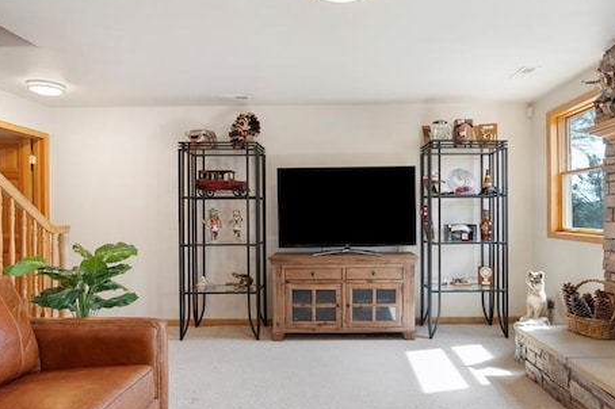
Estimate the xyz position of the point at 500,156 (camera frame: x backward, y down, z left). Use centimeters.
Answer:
(-392, -49, -197)

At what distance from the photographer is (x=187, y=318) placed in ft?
13.6

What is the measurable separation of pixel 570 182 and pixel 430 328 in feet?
6.12

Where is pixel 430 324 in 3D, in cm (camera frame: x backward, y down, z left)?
(-355, 112, -114)

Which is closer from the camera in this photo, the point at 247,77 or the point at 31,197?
the point at 247,77

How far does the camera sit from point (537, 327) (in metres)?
2.79

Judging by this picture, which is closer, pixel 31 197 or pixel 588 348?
pixel 588 348

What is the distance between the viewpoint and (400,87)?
3.59 meters

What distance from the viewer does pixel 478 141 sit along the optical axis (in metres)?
3.68

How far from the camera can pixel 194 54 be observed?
9.81 feet

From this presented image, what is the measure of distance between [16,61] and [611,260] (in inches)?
179

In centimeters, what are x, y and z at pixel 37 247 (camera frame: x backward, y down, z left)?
(-316, 33, 201)

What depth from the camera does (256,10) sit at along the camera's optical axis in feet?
7.68

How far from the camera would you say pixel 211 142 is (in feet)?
13.0

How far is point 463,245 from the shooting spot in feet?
13.2

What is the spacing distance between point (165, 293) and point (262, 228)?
1.24 metres

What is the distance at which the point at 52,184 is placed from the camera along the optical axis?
4416 mm

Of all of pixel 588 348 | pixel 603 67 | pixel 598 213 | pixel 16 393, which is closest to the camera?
pixel 16 393

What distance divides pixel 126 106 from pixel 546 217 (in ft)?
14.4

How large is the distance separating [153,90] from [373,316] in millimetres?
2876

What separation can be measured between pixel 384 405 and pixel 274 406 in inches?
26.0

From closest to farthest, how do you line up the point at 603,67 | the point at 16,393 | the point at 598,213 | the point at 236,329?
the point at 16,393 → the point at 603,67 → the point at 598,213 → the point at 236,329

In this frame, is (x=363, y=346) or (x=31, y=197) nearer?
(x=363, y=346)
